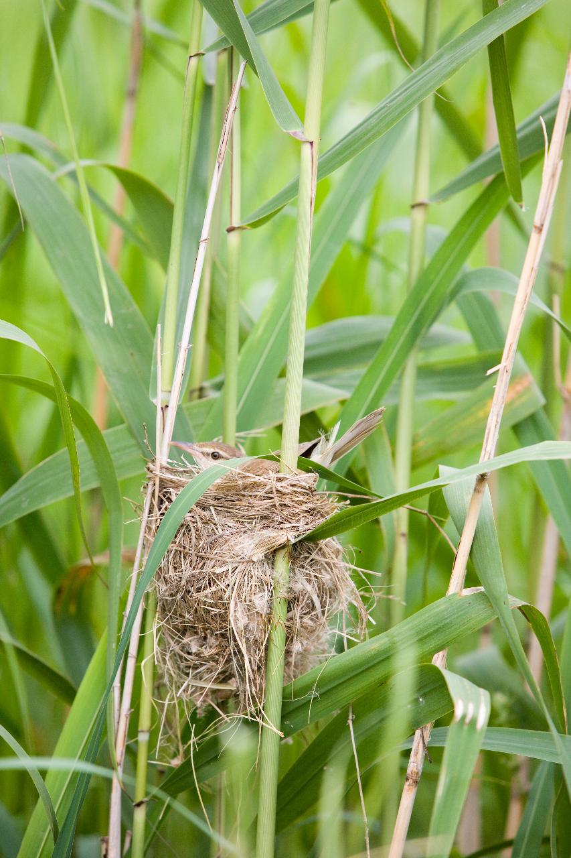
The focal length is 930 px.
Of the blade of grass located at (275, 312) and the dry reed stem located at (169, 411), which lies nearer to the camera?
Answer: The dry reed stem
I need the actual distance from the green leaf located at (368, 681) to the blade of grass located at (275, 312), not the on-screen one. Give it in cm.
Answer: About 25.6 cm
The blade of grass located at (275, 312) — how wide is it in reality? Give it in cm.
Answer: About 2.3 cm
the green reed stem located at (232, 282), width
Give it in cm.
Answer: About 0.6 cm
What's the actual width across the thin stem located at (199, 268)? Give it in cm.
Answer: About 0.4 cm
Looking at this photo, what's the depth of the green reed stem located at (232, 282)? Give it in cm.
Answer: About 53.3 cm
